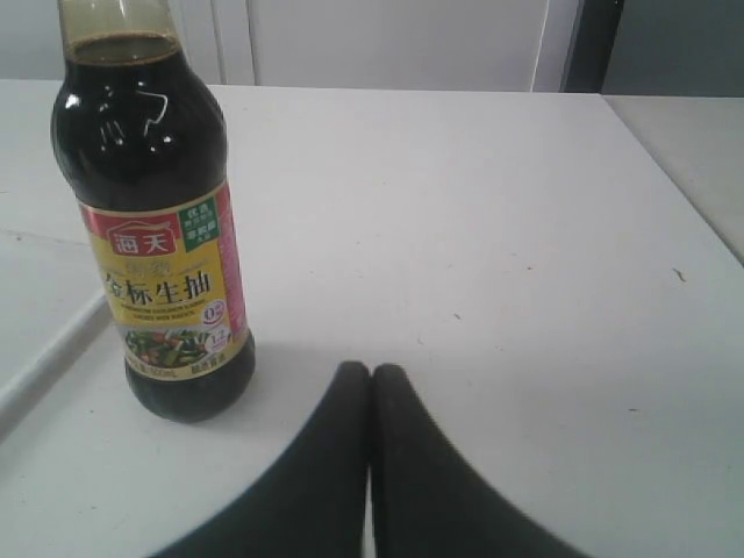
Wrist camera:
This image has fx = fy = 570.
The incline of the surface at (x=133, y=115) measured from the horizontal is 54°.
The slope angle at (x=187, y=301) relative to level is 89°.
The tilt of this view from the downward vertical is 51°.
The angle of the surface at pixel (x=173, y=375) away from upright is 2°.
